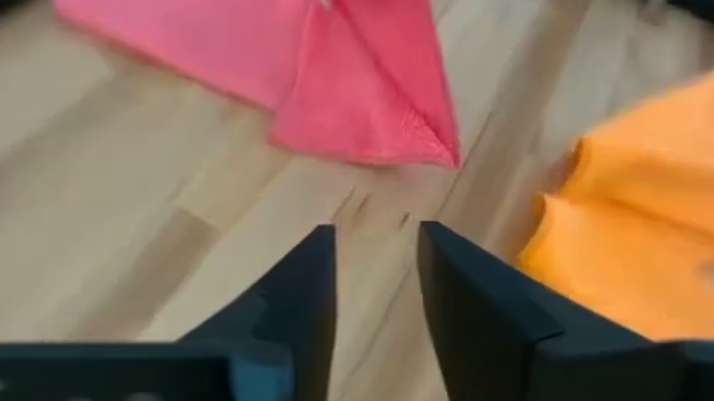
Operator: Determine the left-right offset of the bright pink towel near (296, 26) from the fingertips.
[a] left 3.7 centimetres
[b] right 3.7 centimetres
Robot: [a]
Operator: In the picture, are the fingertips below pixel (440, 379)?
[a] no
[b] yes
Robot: [a]
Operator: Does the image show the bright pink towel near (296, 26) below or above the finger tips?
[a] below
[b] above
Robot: [b]
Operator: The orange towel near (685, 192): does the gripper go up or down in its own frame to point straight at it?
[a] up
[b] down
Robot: [b]
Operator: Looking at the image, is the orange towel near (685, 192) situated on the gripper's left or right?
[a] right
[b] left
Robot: [a]
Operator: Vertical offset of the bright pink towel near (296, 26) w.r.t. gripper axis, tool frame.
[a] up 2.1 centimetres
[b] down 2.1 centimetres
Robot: [a]
